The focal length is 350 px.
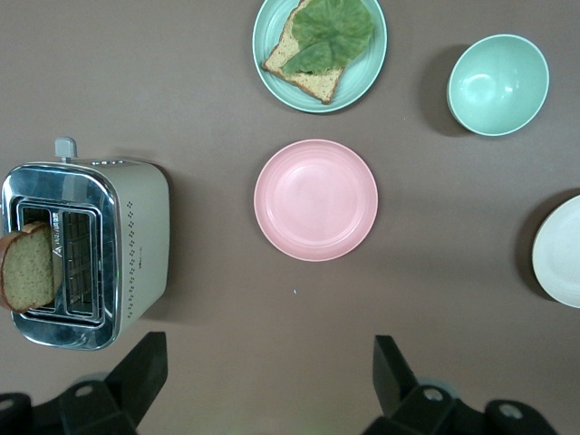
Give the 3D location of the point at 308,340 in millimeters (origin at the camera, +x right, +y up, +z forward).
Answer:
(29, -217, 639)

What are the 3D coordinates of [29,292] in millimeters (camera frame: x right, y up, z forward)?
(-331, -89, 437)

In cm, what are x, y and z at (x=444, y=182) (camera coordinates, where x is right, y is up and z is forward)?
(24.6, 6.3, 56.8)

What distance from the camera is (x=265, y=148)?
576 millimetres

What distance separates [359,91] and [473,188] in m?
0.241

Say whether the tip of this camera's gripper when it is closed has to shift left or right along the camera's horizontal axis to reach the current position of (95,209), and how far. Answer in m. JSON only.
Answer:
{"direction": "left", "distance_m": 0.235}

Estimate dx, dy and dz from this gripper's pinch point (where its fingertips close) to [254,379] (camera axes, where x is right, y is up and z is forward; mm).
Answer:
(-63, -237, 498)

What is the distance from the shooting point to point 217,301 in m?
0.635

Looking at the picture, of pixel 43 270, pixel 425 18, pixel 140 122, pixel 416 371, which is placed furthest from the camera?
pixel 416 371

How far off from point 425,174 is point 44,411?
56.2 cm

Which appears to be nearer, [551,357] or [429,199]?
[429,199]

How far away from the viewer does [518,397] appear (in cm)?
63.2

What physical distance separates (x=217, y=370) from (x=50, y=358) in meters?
0.333

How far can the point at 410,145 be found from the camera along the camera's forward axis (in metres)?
0.560

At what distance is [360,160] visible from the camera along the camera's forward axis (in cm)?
56.0

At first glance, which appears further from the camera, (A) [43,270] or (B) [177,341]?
(B) [177,341]

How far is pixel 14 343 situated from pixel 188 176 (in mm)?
491

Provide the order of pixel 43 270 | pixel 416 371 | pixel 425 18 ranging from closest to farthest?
pixel 43 270
pixel 425 18
pixel 416 371

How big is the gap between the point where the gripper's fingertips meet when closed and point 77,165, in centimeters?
40.1

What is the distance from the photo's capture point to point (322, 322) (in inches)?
24.82

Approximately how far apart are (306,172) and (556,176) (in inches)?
15.64

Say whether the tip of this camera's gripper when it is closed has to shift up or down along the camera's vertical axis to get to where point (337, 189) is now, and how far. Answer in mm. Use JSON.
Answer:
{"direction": "up", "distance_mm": 114}

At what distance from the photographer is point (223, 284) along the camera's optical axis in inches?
24.73

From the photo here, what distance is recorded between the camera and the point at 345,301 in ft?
2.032

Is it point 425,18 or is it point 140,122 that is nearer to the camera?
point 425,18

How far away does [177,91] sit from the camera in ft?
1.854

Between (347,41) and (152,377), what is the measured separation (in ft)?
1.676
